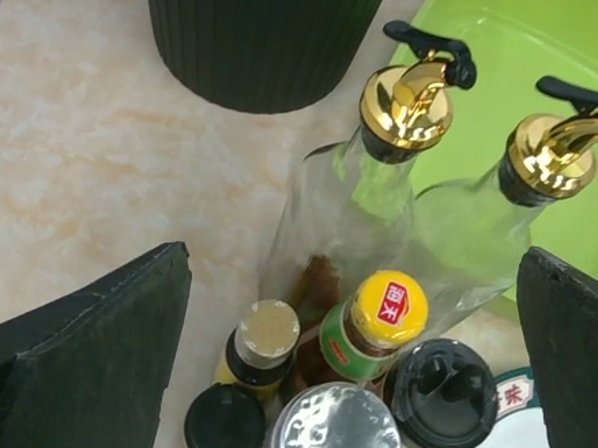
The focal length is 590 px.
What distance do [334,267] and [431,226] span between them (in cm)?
5.6

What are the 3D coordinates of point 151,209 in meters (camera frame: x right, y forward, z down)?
(-0.111, 0.461, -0.012)

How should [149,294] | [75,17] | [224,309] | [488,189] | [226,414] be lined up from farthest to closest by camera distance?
[75,17], [224,309], [226,414], [488,189], [149,294]

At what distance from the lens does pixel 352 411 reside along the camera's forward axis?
273mm

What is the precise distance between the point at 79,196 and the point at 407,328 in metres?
0.300

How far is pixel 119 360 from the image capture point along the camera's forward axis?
11.1 cm

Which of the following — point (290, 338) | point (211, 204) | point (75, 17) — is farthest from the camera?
point (75, 17)

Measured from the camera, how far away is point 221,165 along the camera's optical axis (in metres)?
0.487

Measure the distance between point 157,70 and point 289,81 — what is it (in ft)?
0.412

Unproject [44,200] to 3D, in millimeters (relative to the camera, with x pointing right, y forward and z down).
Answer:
(-187, 450, -18)

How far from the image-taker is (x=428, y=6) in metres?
0.496

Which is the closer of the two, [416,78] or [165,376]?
[165,376]

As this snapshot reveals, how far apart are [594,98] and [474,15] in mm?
450

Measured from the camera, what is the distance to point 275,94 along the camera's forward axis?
48.8 cm

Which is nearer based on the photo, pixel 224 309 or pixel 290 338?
pixel 290 338

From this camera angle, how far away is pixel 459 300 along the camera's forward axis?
30.0 centimetres

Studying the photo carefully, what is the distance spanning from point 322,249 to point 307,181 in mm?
36

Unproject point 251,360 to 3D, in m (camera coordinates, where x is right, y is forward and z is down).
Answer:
(-0.022, 0.287, 0.064)

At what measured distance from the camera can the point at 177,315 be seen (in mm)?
146

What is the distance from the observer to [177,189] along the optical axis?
18.54 inches

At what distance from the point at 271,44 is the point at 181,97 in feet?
0.386

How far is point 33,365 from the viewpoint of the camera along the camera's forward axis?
8.3cm

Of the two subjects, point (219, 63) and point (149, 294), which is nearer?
point (149, 294)
